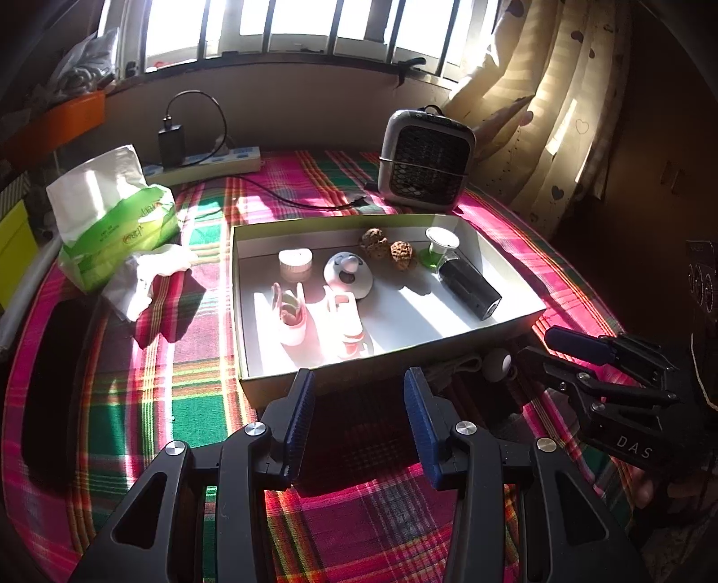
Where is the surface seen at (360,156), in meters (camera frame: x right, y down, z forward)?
(0.004, -0.306, 0.513)

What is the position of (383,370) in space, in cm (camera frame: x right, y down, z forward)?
(1.4, 3.8, 16.0)

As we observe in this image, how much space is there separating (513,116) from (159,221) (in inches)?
27.21

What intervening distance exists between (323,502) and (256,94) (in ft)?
2.127

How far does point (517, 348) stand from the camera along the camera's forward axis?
21.4 centimetres

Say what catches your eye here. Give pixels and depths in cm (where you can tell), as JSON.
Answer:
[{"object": "charger", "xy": [171, 145], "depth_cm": 31.2}, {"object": "black cylinder", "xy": [469, 287], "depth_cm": 22.4}, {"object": "pink round pot", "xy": [294, 265], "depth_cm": 21.1}, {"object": "grey fan heater", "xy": [424, 162], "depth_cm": 30.9}, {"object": "green tissue pack", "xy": [112, 215]}, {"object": "grey-white disc", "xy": [348, 276], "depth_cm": 21.2}]

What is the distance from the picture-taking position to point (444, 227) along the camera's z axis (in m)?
0.294

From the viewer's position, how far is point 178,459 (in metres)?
0.058

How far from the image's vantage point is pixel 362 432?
0.496ft

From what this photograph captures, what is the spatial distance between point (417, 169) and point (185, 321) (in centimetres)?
30.9

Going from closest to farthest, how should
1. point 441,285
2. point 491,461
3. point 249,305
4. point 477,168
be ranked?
point 491,461, point 249,305, point 441,285, point 477,168

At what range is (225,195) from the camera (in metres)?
0.320

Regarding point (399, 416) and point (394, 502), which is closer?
point (394, 502)

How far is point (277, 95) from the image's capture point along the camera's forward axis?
0.437m

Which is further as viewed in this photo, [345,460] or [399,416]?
[399,416]

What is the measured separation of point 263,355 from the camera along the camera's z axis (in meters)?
0.172

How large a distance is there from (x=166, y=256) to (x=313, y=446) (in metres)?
0.203

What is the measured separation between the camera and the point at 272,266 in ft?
0.764
